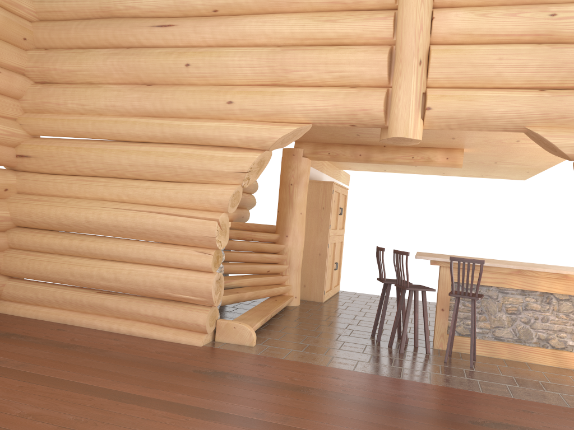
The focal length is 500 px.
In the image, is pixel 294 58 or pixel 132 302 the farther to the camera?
pixel 132 302

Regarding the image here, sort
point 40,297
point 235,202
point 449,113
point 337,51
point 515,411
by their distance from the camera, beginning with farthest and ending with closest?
point 40,297, point 235,202, point 337,51, point 449,113, point 515,411

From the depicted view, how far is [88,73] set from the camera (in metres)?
6.58

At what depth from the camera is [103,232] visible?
6.42 m

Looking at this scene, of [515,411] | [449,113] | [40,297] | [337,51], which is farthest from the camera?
[40,297]

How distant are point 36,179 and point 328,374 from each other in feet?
15.5

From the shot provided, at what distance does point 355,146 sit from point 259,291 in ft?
10.2

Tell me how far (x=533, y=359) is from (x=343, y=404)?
3.40m

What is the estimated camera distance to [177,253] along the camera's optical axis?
6128 mm

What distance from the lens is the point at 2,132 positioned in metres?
6.54

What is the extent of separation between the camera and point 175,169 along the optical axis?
20.5 feet

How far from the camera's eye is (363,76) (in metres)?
5.59

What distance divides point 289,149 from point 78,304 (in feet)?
14.8

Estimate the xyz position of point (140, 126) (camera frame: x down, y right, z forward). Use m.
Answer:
(-1.13, -1.87, 6.35)

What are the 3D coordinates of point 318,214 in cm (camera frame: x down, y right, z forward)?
(-1, 62, 989)

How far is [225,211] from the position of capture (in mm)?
6125

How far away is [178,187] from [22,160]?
2435mm

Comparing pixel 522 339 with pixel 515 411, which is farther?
pixel 522 339

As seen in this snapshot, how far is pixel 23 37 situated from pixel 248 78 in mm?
3268

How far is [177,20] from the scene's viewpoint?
6293 millimetres

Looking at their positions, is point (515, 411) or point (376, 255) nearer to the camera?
point (515, 411)

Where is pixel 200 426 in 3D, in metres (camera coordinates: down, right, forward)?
(1.61, -0.66, 3.78)

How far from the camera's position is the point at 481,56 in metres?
5.19
